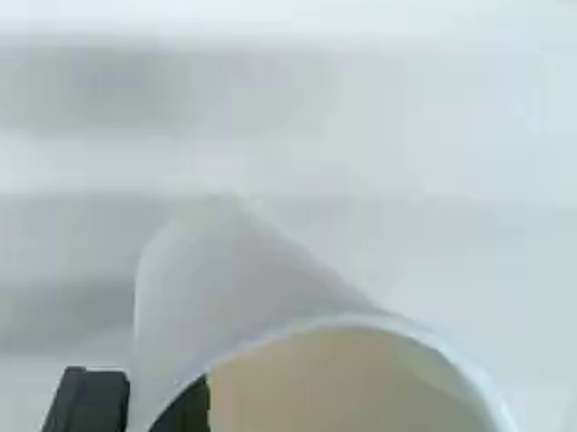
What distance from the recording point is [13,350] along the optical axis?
0.25m

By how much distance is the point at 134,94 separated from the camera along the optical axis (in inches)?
9.03

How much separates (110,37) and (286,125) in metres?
0.07

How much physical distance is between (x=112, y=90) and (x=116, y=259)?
0.199 feet

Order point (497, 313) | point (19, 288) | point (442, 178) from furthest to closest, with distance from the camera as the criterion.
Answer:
point (497, 313), point (442, 178), point (19, 288)

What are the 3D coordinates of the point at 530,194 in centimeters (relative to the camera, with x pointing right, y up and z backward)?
(8.7, 0.8, -27.4)

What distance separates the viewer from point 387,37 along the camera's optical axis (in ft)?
0.79

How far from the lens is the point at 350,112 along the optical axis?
24.8cm

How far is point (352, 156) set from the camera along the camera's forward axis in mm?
254

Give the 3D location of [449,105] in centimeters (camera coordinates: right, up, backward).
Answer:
(5.5, 3.9, -25.5)

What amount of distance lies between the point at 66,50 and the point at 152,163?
1.88 inches

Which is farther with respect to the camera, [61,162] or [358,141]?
[358,141]

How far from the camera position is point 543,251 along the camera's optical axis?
284 millimetres

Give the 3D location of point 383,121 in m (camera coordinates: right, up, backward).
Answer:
(0.032, 0.033, -0.252)

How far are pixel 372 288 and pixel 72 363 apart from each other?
116mm

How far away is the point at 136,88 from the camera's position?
22.9cm

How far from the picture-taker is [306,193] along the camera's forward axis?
0.26m

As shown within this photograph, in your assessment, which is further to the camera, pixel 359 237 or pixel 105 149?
pixel 359 237

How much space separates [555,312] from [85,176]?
0.19 meters

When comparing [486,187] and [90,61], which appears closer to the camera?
[90,61]

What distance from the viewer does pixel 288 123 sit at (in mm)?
245

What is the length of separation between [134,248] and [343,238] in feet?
0.25

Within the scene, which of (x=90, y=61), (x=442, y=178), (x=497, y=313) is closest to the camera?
(x=90, y=61)
